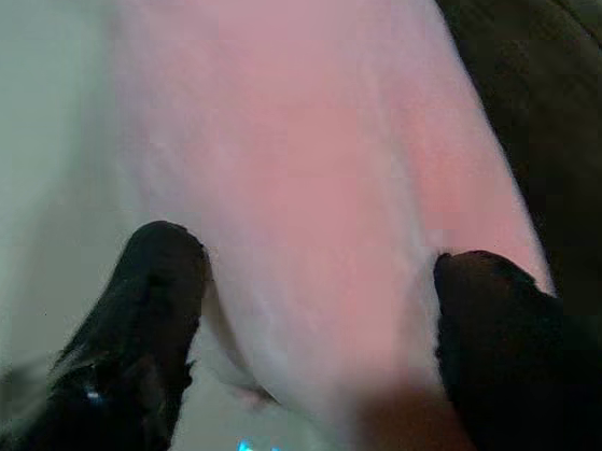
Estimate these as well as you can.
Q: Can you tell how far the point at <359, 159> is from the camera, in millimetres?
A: 102 millimetres
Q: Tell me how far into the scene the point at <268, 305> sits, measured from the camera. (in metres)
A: 0.094 metres
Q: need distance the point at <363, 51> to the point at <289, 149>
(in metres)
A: 0.036 metres
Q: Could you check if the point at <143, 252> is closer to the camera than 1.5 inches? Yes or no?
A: No
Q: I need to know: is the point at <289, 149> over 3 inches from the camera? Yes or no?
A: Yes
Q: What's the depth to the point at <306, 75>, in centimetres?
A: 11.0 centimetres
